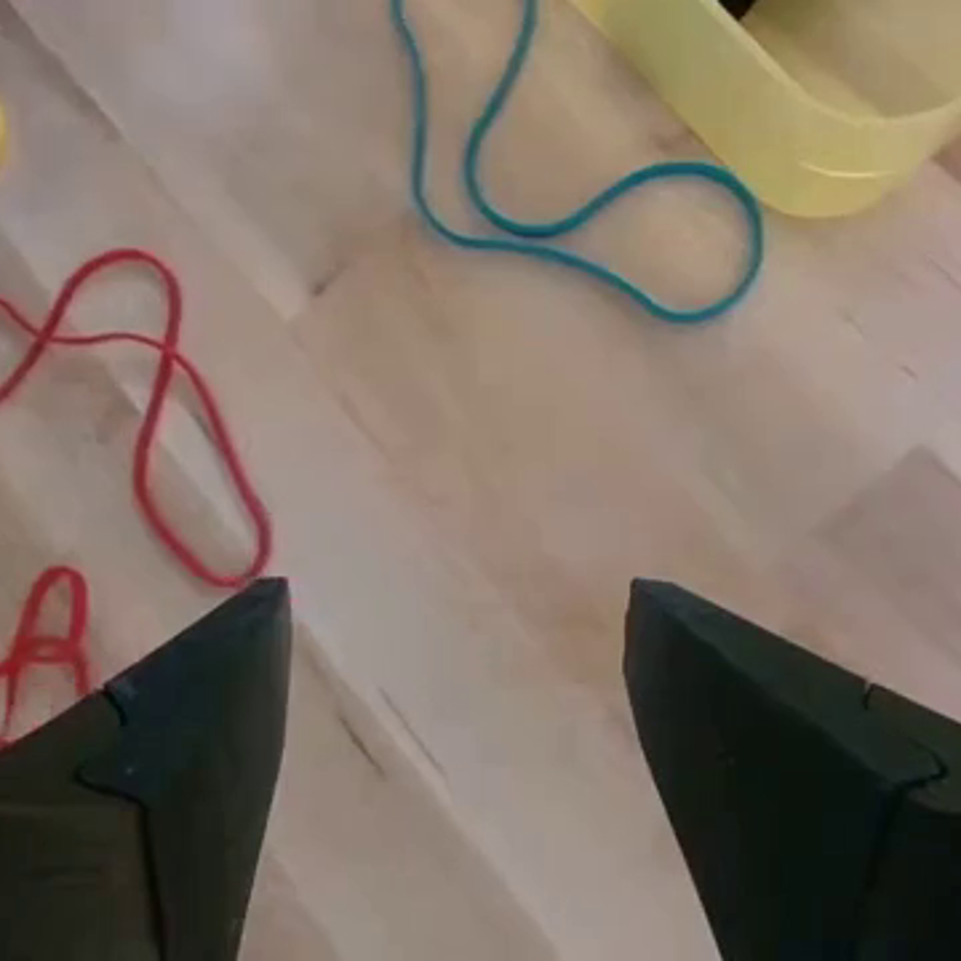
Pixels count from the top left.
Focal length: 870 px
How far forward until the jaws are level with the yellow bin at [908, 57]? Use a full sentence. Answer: The forward offset of the yellow bin from the gripper's fingertips along the tool axis is 0.113 meters.
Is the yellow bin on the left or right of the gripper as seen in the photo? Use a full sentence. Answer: Compared with the jaws, the yellow bin is off to the right.
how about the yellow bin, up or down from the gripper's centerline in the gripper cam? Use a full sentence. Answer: From the wrist cam's viewpoint, getting the tool on the yellow bin means going up.
